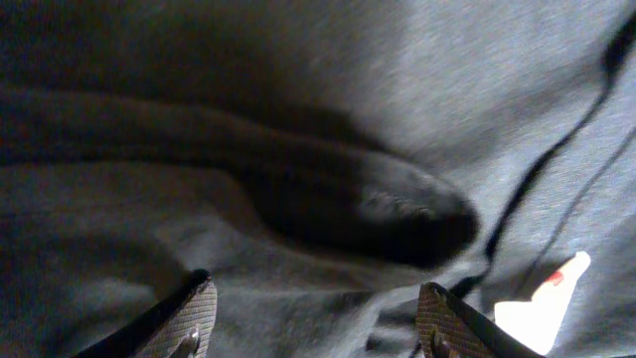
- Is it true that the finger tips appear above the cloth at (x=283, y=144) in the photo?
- No.
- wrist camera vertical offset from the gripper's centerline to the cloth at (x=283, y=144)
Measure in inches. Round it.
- 2 in up.
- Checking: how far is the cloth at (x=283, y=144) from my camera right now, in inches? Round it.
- 3 in.
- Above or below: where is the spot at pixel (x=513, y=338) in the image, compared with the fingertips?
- Below.
